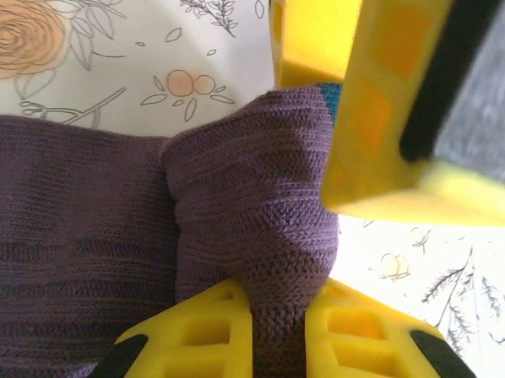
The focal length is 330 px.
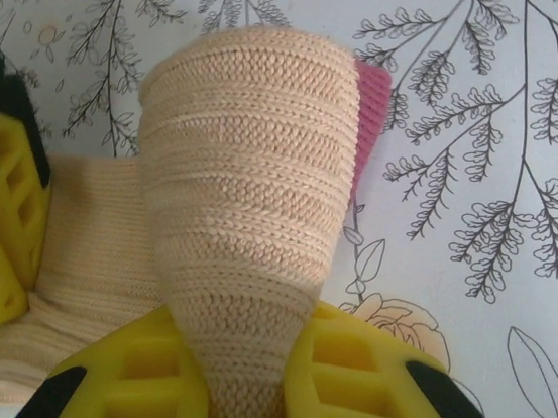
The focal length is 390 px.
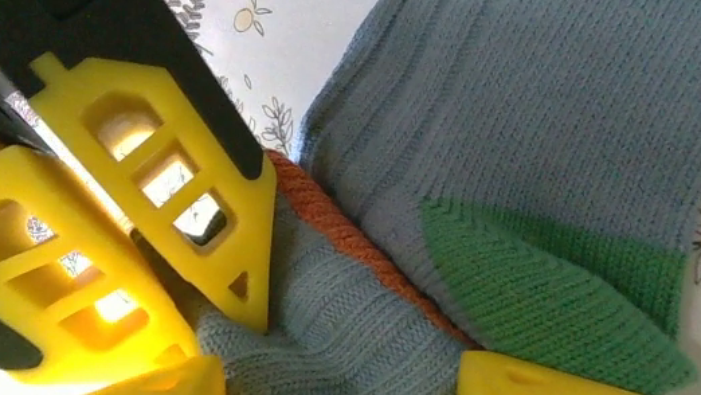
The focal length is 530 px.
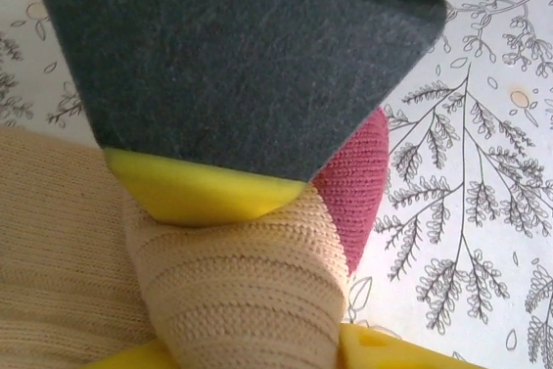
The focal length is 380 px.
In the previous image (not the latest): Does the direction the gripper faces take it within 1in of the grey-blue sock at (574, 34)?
No
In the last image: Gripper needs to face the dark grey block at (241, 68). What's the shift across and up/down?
0.2in left, then 2.6in up
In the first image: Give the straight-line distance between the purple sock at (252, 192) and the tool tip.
1.3in
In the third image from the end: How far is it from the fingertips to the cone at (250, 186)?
1.4in
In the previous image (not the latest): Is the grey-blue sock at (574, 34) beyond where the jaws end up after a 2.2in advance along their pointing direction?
No
